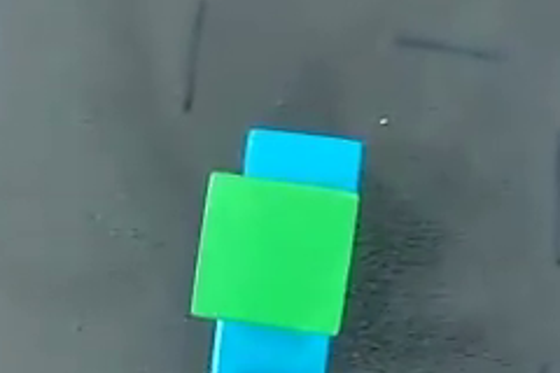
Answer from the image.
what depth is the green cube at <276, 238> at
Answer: 9.7 centimeters
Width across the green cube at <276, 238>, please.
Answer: 3.0 centimeters
